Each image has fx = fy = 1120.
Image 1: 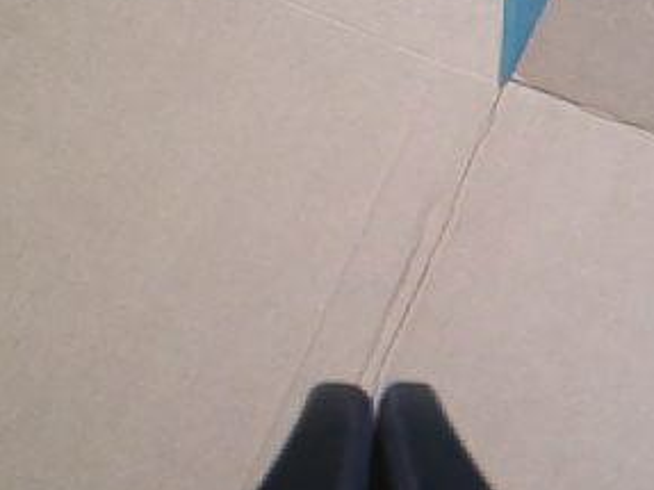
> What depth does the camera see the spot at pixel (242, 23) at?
36.0 centimeters
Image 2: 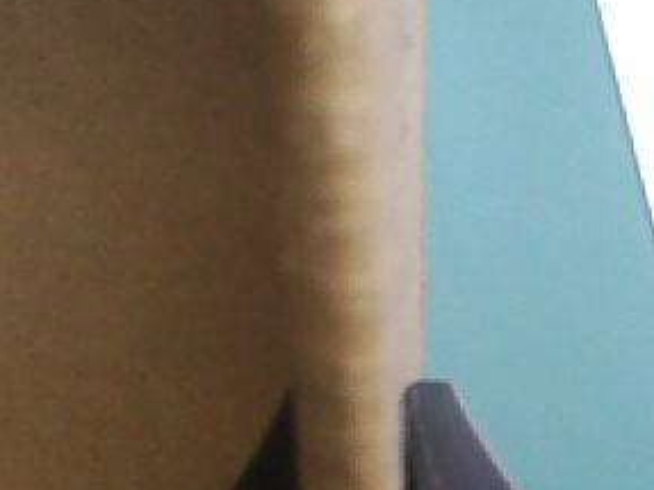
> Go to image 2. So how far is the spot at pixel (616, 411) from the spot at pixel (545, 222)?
7.1 centimeters
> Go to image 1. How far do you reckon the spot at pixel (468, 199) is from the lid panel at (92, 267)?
11.4 centimeters
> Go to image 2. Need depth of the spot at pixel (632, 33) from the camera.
43.3 centimeters
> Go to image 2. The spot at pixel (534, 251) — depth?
40.5 centimeters
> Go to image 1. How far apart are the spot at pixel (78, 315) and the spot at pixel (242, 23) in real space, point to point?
10.6 centimeters
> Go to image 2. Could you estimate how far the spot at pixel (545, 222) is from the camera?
40.8 centimeters
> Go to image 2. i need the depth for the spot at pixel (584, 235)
41.0 centimeters
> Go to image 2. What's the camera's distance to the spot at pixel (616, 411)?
40.3 centimeters
